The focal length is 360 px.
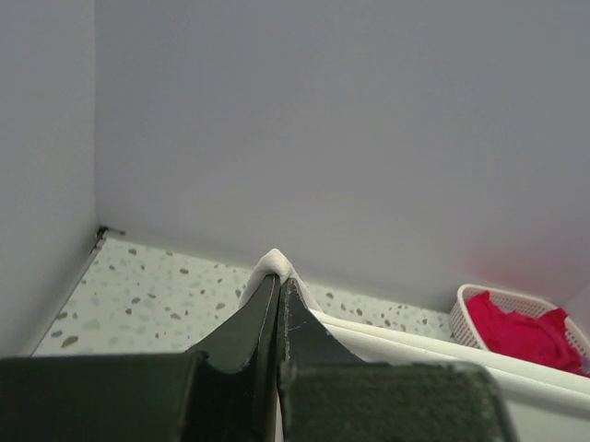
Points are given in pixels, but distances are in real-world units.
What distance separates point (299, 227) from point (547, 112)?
0.524 m

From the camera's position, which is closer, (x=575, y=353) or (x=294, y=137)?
(x=294, y=137)

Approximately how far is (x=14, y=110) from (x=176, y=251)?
42.7cm

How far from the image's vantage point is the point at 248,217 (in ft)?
2.560

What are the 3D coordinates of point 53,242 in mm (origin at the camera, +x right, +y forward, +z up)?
(-420, 603, -32)

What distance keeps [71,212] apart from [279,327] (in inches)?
27.30

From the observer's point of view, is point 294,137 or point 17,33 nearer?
point 17,33

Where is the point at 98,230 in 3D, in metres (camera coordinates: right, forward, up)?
(-0.447, 0.786, -0.015)

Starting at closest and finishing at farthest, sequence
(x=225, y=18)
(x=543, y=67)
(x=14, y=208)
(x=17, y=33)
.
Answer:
(x=17, y=33), (x=14, y=208), (x=225, y=18), (x=543, y=67)

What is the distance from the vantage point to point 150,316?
659mm

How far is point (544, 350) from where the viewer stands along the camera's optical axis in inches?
30.61

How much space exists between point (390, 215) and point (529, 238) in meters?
0.344

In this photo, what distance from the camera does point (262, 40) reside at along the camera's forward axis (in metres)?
0.575

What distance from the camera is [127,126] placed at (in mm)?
656

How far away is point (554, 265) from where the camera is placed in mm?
879

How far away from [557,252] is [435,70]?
56.6 cm

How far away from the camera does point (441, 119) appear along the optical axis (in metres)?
0.655

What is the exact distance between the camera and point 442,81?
2.022ft

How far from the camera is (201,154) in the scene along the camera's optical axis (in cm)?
69.0

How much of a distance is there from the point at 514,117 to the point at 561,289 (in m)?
0.548

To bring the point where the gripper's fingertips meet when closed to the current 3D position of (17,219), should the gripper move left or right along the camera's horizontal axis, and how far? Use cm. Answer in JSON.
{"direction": "left", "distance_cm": 37.8}

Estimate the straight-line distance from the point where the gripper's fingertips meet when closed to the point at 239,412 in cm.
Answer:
9.7

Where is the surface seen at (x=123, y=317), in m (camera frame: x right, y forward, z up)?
(-0.318, 0.641, -0.168)

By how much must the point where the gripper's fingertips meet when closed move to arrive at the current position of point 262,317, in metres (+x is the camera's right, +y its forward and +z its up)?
(-0.002, -0.052, -0.001)

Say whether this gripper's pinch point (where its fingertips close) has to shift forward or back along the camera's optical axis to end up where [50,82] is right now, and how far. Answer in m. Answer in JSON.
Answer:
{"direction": "forward", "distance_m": 0.332}

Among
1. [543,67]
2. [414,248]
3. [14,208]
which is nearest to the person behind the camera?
[14,208]
